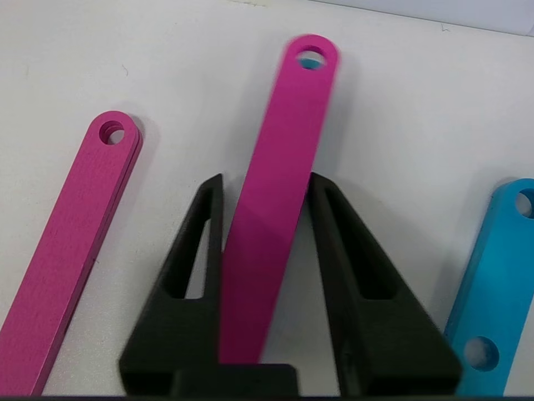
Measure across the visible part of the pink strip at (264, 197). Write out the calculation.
Real size ≈ 1.9 cm
Edge pixels: (241, 191), (301, 207)
Size in the image = √((301 - 241)² + (207 - 191)²) = 62 px
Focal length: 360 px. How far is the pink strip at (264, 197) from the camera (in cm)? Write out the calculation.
Distance from the camera = focal length × real size / size in the image = 360 × 1.9 / 62 = 11.0 cm
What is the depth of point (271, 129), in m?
0.12
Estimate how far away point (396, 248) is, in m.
0.12
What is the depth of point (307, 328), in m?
0.12
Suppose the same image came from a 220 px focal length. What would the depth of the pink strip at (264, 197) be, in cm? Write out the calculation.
Distance from the camera = focal length × real size / size in the image = 220 × 1.9 / 62 = 6.7 cm
